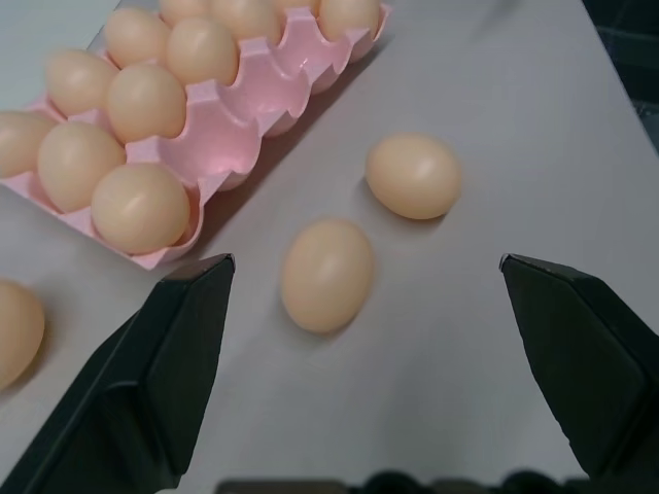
camera-to-spot at pixel (34, 317) distance: 16.6 cm
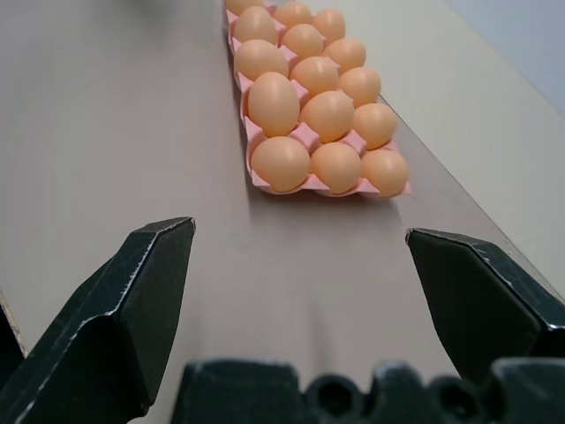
camera-to-spot at pixel (381, 185) distance: 26.1 cm
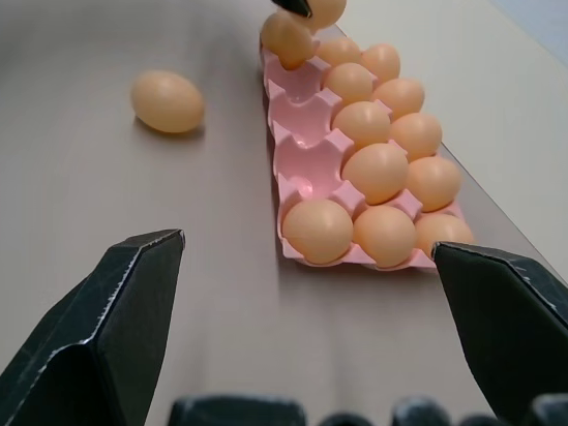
camera-to-spot at pixel (331, 340) distance: 22.4 cm
